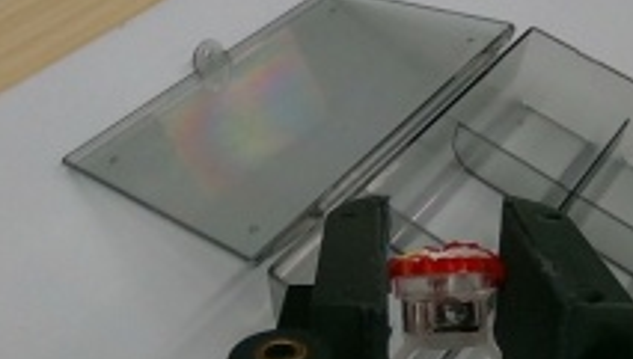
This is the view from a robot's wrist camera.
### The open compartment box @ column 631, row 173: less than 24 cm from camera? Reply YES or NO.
NO

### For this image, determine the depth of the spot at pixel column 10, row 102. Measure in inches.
12.9 in

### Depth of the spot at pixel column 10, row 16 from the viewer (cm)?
40.0 cm

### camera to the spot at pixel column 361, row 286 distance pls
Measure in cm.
7.9 cm

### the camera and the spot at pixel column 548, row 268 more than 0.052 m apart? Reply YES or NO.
YES

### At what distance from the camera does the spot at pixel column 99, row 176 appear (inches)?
11.5 in

